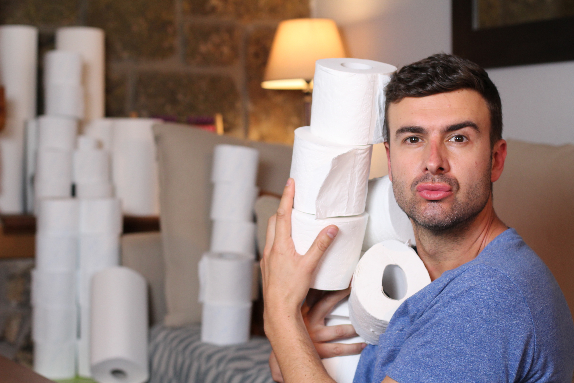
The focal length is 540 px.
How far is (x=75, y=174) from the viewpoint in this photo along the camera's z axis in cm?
216

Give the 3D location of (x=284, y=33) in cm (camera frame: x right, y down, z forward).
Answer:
(-1, -77, 264)

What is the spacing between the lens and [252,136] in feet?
9.95

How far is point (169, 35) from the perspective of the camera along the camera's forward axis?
2.73 metres

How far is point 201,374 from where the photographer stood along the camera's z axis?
63.0 inches

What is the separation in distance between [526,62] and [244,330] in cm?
134

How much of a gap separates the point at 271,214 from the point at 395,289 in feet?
2.19

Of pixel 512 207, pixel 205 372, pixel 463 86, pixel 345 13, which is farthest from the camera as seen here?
pixel 345 13

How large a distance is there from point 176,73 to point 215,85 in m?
0.22

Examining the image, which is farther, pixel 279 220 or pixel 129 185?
pixel 129 185

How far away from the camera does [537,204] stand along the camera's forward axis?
51.1 inches

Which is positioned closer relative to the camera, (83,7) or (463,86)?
(463,86)

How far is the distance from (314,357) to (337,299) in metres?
0.18

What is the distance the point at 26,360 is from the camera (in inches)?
87.5

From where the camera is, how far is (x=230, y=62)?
9.58 feet

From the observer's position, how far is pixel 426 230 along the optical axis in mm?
940

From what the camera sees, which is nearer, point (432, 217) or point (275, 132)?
point (432, 217)

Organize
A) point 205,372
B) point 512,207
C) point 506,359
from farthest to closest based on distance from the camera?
point 205,372, point 512,207, point 506,359

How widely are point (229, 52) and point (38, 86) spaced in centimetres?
99

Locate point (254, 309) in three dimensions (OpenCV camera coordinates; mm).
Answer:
(-115, 420, 1914)

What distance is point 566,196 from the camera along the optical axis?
1256mm

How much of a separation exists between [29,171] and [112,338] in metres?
0.97

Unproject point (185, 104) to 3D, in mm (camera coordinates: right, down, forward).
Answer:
(-526, -454, 2795)
